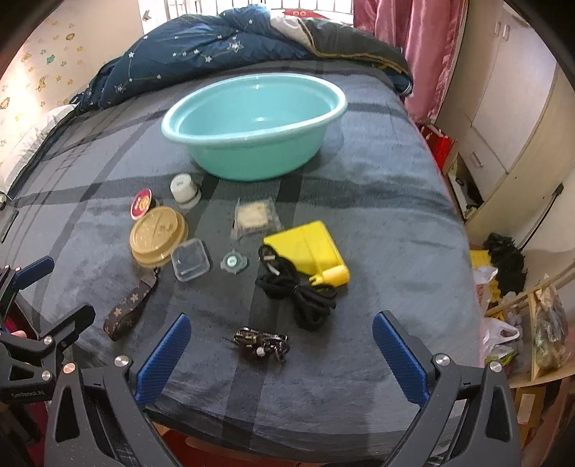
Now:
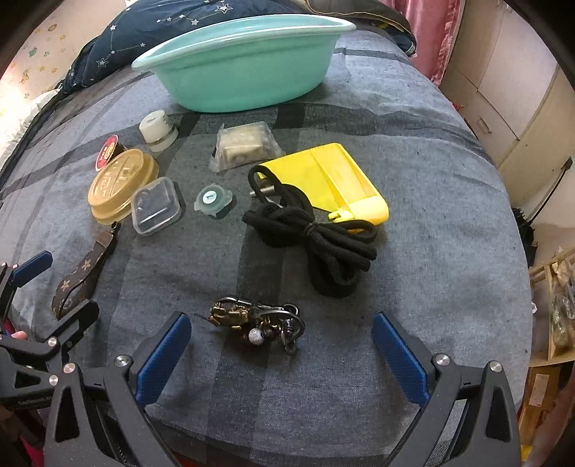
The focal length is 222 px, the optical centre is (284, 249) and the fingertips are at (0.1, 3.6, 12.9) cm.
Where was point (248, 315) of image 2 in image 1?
[256, 339]
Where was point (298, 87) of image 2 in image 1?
[297, 163]
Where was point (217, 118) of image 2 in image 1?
[233, 185]
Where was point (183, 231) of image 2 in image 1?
[212, 281]
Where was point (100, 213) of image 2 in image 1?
[142, 258]
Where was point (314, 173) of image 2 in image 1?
[302, 246]
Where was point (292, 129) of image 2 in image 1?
[290, 203]
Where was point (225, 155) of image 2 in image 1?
[241, 228]
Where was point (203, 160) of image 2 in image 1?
[224, 226]
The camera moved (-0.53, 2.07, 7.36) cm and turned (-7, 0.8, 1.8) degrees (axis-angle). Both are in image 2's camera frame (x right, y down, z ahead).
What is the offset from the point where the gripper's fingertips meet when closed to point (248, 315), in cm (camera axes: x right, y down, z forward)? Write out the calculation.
Same point in image 1: (256, 339)
Lens distortion: small
Corrected for the turn = (256, 339) rotated by (7, -0.8, -1.8) degrees = (256, 310)
Disparity in x = 256 - 248 = 8 px, too small to triangulate
Estimated depth ≈ 10.0 cm
Right of the camera = (x - centre x) × depth / focal length = (248 - 284) × 10.0 / 222 = -1.6 cm
Down from the camera = (y - centre y) × depth / focal length = (315 - 249) × 10.0 / 222 = 3.0 cm
Offset = (right, down, depth) - fingertips = (-1.6, 3.0, 10.0) - (0.1, 3.6, 12.9) = (-1.7, -0.6, -2.9) cm
Between the fingers? maybe
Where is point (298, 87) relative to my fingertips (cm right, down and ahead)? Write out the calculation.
Same point in image 1: (297, 163)
Lens distortion: too large to triangulate
Estimated depth ≈ 17.6 cm
Right of the camera ≈ 1.4 cm
Down from the camera ≈ -16.1 cm
Offset = (right, down, depth) - fingertips = (1.4, -16.1, 17.6) - (0.1, 3.6, 12.9) = (1.3, -19.7, 4.7) cm
Between the fingers? no
